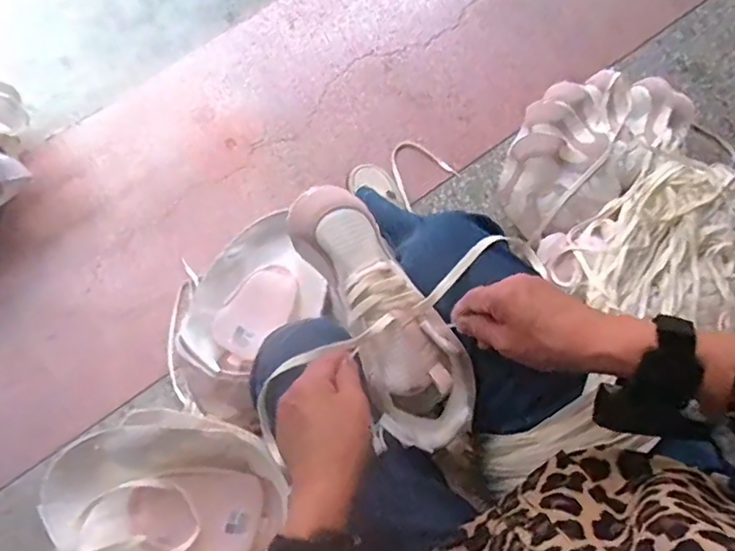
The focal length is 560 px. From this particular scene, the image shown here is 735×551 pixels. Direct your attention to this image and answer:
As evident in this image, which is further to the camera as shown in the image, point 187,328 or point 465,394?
point 187,328

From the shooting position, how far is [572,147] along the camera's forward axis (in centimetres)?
90.4

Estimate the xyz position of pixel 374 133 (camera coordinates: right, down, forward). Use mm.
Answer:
(13, -277, 1091)

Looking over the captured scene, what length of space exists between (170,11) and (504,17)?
2.414 feet

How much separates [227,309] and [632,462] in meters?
0.470

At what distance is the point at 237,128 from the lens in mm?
1091

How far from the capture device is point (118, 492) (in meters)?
0.520

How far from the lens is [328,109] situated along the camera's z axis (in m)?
1.112

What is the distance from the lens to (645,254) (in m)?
0.841

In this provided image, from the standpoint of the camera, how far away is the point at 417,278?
523 millimetres

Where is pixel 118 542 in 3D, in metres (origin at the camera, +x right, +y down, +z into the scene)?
(-0.224, 0.240, 0.501)

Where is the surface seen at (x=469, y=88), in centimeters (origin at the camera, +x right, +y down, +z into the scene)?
(20.2, -37.3, 111.5)

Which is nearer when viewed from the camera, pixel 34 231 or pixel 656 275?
pixel 656 275

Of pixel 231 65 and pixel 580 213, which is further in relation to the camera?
pixel 231 65

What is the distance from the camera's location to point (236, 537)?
21.72 inches

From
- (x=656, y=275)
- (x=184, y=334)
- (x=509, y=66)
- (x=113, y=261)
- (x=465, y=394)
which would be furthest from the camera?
(x=509, y=66)

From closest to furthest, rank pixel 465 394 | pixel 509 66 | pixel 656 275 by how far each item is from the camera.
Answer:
pixel 465 394, pixel 656 275, pixel 509 66

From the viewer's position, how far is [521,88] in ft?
3.609

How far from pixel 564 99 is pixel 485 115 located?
0.571 ft

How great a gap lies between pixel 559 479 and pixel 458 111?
827mm

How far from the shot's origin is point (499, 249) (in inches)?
20.66

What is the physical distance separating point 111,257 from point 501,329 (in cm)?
81.0

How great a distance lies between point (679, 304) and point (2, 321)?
111.6 cm
